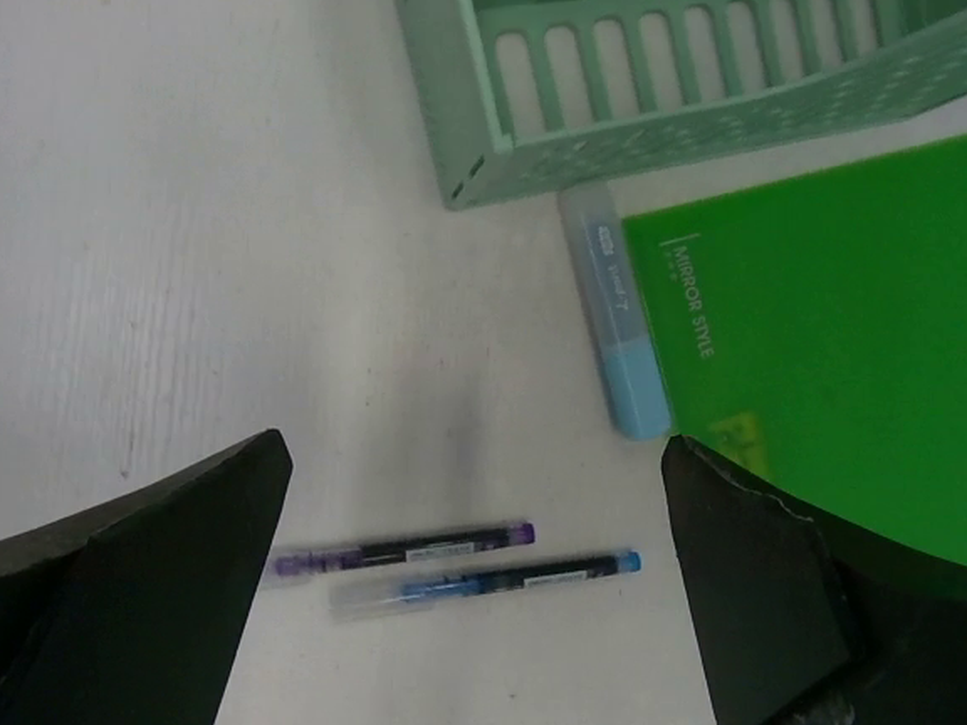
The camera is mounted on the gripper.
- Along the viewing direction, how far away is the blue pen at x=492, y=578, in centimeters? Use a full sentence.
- In camera coordinates, the blue pen at x=492, y=578 has a depth of 29.1 cm.
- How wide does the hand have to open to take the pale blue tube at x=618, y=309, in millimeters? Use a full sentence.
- The width of the pale blue tube at x=618, y=309 is 25 mm.
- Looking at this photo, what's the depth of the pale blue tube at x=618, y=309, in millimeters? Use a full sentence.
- The estimated depth of the pale blue tube at x=618, y=309 from the camera is 293 mm.
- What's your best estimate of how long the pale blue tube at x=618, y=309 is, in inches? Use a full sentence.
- The actual length of the pale blue tube at x=618, y=309 is close to 4.6 in.
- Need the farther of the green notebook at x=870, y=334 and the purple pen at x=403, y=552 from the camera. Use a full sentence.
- Checking the green notebook at x=870, y=334 against the purple pen at x=403, y=552, the farther from the camera turns out to be the green notebook.
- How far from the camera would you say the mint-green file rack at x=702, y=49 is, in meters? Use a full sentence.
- The camera sees the mint-green file rack at x=702, y=49 at a depth of 0.313 m.
